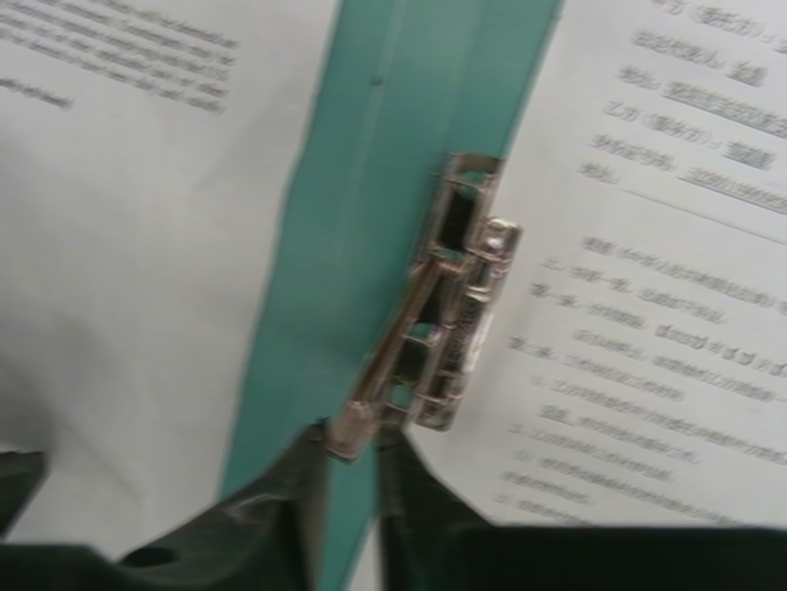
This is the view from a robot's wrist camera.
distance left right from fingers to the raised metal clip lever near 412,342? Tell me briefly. 1.8cm to the right or so.
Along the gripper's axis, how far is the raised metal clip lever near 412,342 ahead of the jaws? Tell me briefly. It's 4.7cm.
